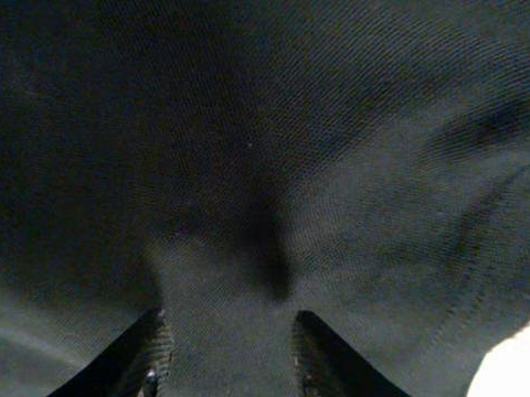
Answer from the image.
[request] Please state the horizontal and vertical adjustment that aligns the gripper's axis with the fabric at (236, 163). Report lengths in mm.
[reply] 2 mm to the right and 41 mm up
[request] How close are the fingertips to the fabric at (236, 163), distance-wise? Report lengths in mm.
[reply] ~44 mm
